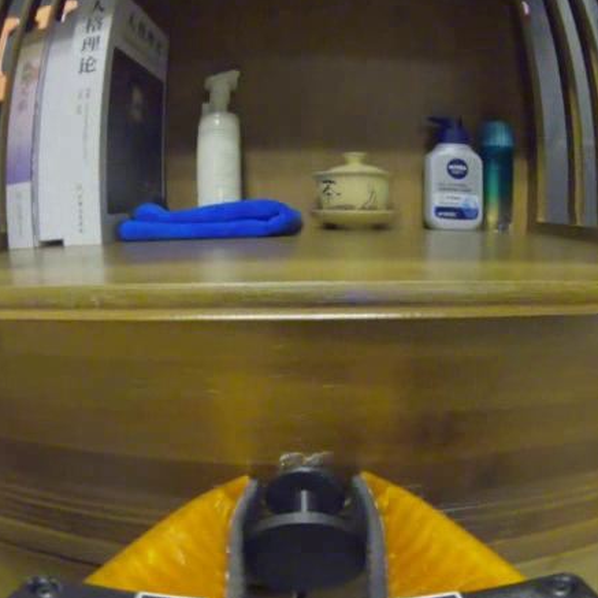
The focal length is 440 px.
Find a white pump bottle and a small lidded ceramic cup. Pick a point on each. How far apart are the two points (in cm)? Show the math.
White pump bottle: at (218, 144), depth ~ 40.6 cm
Small lidded ceramic cup: at (353, 188), depth ~ 38.3 cm
Difference across the image ~ 14.6 cm
Depth difference = 40.6 - 38.3 = 2.3 cm
Distance = sqrt(difference across the image**2 + depth difference**2) = sqrt(14.6**2 + 2.3**2) = 14.8 cm
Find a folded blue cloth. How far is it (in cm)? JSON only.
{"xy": [210, 219], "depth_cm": 32.7}
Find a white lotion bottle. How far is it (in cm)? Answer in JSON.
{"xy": [452, 182], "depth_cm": 42.4}
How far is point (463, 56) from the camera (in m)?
0.419
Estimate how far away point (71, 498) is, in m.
0.144
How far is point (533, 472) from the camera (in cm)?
14.2
